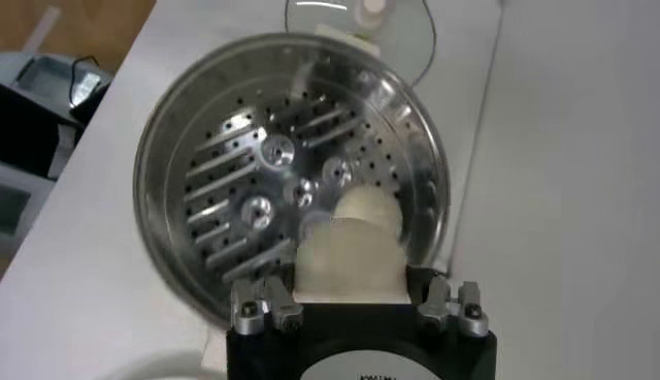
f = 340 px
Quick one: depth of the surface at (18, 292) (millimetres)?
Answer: 437 millimetres.
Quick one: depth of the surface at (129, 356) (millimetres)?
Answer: 444 millimetres.
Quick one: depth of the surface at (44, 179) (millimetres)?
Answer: 907 millimetres.
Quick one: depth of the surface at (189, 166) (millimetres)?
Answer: 363 millimetres.
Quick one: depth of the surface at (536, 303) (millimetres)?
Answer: 562 millimetres.
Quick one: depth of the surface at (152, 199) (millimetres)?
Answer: 306 millimetres.
